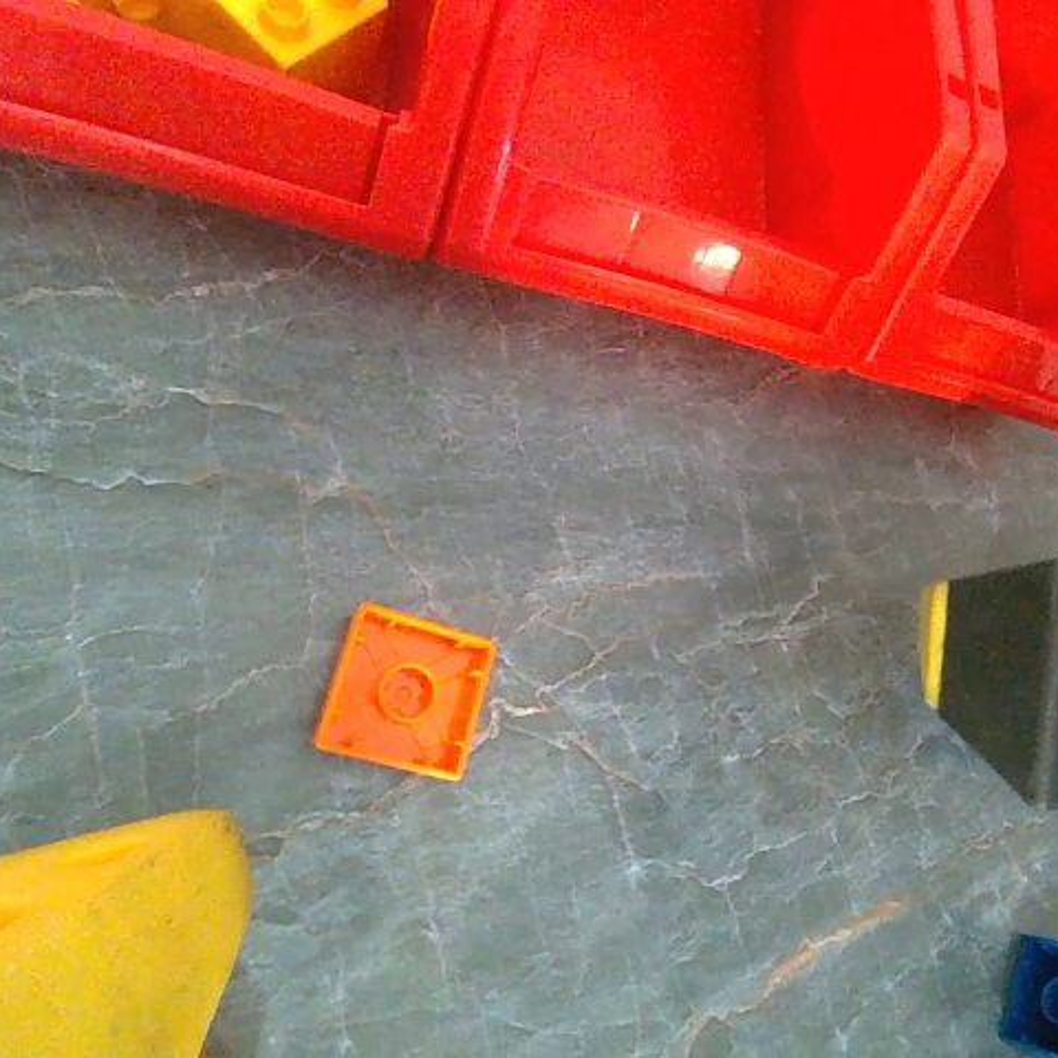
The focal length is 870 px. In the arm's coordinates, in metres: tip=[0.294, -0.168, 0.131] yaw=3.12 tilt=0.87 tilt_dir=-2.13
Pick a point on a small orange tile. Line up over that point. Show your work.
Small orange tile: pixel (413, 677)
Going straight down, the gripper lands at: (399, 809)
Gap right in the image ≈ -0.001 m
Gap up in the image ≈ 0.029 m
Image right, in the arm's axes = (cos(yaw), sin(yaw)) = (cos(3.12), sin(3.12)) = (-1.000, 0.022)
Image up, in the arm's axes = (-sin(yaw), cos(yaw)) = (-0.022, -1.000)
Move = gap right × image right + gap up × image up = -0.001 × (-1.000, 0.022) + 0.029 × (-0.022, -1.000) = (0.000, -0.029) m
New position = tip + move = (0.294, -0.168) + (0.000, -0.029) = (0.294, -0.197) m
Length of the move = √(0.000² + (-0.029)²) = 0.029 m
Already lined up (within 0.02 m)? 0.029 ≥ 0.02, so no
